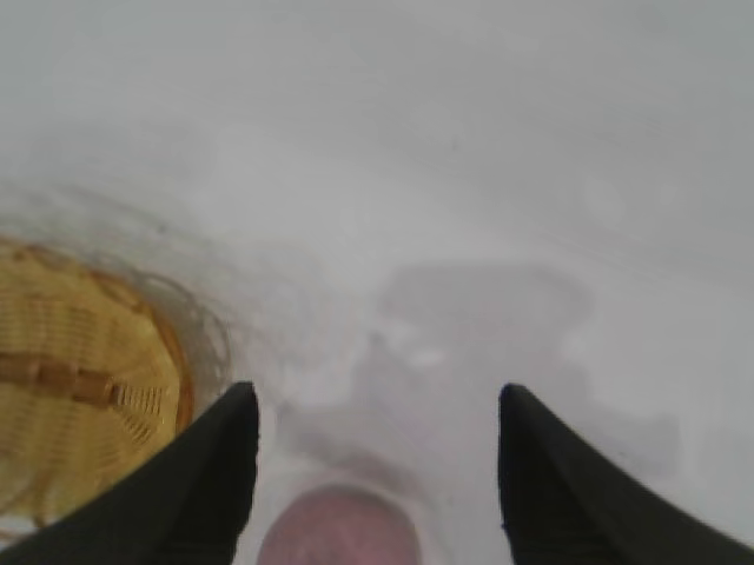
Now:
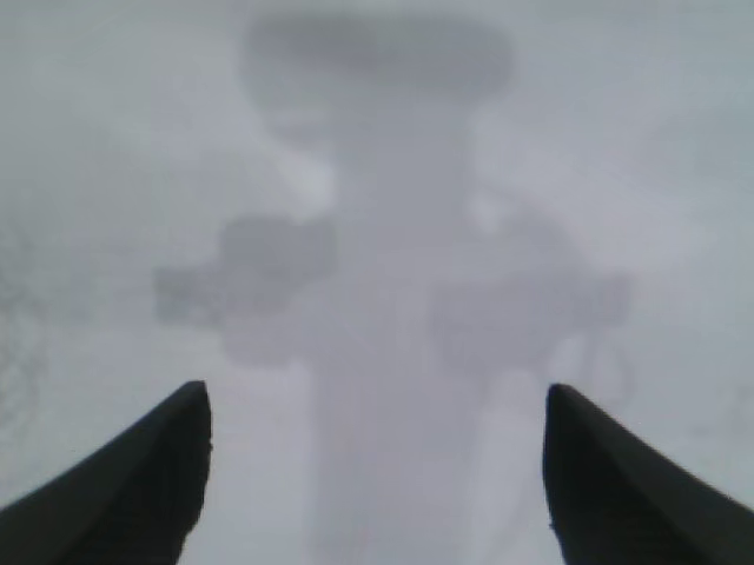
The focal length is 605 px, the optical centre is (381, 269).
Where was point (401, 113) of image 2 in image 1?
[610, 276]
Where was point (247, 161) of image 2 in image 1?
[481, 289]
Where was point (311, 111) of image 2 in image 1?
[538, 261]
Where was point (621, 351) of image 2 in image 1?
out of view
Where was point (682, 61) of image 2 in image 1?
out of view
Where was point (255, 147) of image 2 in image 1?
[488, 279]
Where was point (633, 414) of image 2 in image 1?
out of view
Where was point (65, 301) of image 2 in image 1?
[313, 368]
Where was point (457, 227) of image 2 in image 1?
[647, 379]
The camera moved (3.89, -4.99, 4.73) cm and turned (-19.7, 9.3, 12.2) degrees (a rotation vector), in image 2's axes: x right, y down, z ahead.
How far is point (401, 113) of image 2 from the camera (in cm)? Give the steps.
Match in image 1: (610, 276)
Lens distortion: small
With the camera's turn undone = (610, 276) rotated by (19.7, -9.3, -12.2) degrees = (489, 26)
Parallax in x = 489 - 401 = 88 px
Pixels from centre = 489 - 381 = 108 px
Depth = (focal length * move right - pixels from centre * move ahead) / parallax = (605 * 3.89 - 108 * 4.73) / 88 = (2353.45 - 510.84) / 88 = 1842.61 / 88 = 20.9 cm
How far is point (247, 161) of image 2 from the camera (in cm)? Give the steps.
Match in image 1: (481, 289)
Lens distortion: small
With the camera's turn undone = (481, 289) rotated by (19.7, -9.3, -12.2) degrees = (363, 65)
Parallax in x = 363 - 247 = 116 px
Pixels from centre = 363 - 381 = -18 px
Depth = (focal length * move right - pixels from centre * move ahead) / parallax = (605 * 3.89 - (-18) * 4.73) / 116 = (2353.45 - (-85.14)) / 116 = 2438.59 / 116 = 21.0 cm
